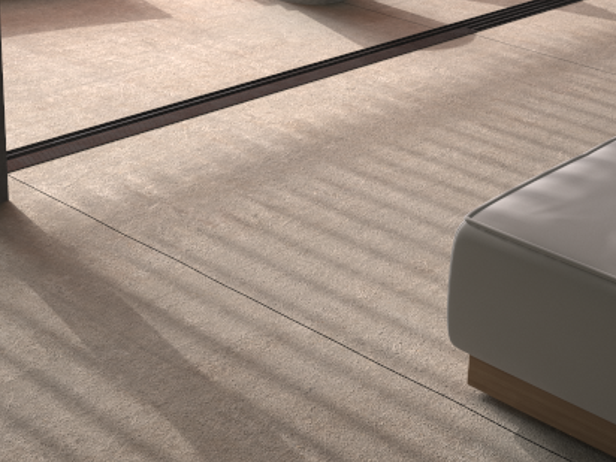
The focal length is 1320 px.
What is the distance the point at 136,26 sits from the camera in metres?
4.81

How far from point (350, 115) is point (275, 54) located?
693 millimetres

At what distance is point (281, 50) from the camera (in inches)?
181

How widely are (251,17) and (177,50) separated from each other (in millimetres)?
506

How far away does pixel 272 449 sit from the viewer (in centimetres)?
240

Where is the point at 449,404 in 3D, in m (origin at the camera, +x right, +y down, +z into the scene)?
(0.27, 0.33, 2.55)

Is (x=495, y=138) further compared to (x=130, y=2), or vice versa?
(x=130, y=2)

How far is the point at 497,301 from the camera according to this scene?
2.40m

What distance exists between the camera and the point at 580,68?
4472 millimetres

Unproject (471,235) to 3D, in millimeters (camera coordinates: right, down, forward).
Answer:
(299, 7, 2416)

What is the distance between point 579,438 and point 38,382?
1.02 meters

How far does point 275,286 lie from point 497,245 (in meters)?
0.72

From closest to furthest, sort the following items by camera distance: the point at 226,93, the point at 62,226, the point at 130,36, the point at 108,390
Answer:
the point at 108,390, the point at 62,226, the point at 226,93, the point at 130,36

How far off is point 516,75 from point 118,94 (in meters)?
1.32

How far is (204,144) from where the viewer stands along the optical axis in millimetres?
3719

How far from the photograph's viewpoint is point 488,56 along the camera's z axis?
180 inches

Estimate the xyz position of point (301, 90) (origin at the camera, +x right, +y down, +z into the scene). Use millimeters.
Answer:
(-21, -445, 4164)

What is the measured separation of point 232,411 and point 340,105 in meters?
1.72

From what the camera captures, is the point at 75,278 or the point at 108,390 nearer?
the point at 108,390

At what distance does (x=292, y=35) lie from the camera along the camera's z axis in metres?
4.77

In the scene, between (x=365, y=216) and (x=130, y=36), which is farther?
(x=130, y=36)

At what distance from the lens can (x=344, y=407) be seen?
253 cm

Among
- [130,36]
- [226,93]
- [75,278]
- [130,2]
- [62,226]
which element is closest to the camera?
[75,278]
